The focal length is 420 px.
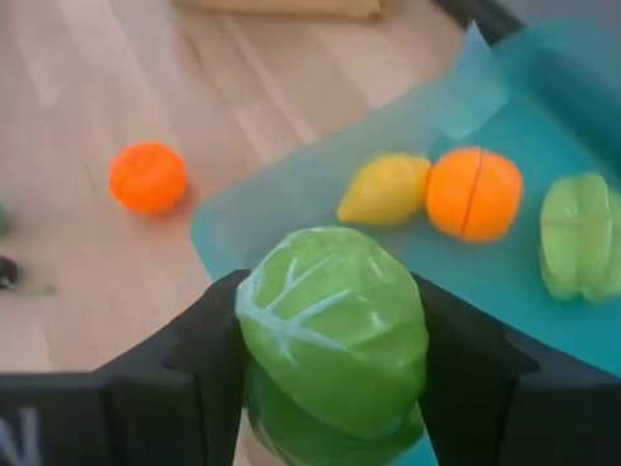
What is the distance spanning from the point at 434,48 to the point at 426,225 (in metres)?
0.15

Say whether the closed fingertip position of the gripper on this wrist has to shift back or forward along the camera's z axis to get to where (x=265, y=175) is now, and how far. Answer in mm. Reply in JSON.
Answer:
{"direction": "forward", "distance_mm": 121}

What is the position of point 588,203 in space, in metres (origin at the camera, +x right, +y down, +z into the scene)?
(0.148, -0.016, 0.232)

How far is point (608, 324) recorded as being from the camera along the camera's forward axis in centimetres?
24.3

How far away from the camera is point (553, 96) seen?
0.29m

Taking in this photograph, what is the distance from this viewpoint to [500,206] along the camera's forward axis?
236 millimetres

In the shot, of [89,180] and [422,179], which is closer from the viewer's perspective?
[422,179]

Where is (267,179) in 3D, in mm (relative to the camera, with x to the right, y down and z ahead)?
(-24, -30, 233)

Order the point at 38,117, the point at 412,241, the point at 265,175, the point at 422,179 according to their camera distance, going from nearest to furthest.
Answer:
the point at 265,175 < the point at 422,179 < the point at 412,241 < the point at 38,117

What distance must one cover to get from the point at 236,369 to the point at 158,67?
1.118 feet

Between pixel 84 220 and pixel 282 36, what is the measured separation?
0.22 meters

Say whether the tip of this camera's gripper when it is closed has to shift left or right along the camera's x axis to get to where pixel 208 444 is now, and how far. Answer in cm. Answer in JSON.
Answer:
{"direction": "left", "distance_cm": 2.0}

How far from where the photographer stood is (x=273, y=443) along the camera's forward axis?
0.09 meters

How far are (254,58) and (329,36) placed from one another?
0.07 meters

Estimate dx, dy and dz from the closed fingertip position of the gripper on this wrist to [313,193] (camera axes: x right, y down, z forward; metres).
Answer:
(-0.002, -0.042, 0.156)

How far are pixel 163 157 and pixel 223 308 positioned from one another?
224 millimetres

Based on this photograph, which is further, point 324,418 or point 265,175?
point 265,175

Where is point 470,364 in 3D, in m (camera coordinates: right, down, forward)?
(0.027, 0.022, 0.073)

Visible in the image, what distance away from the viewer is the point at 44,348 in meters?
0.27

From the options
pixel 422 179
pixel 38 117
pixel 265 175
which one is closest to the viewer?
pixel 265 175

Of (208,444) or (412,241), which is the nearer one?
(208,444)

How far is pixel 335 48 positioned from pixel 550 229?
0.707 feet

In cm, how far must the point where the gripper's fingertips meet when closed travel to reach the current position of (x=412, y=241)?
17.6

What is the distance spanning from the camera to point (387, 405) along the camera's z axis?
8.1 cm

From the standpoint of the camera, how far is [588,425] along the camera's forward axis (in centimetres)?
5.1

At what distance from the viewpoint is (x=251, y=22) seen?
0.36m

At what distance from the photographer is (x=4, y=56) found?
380mm
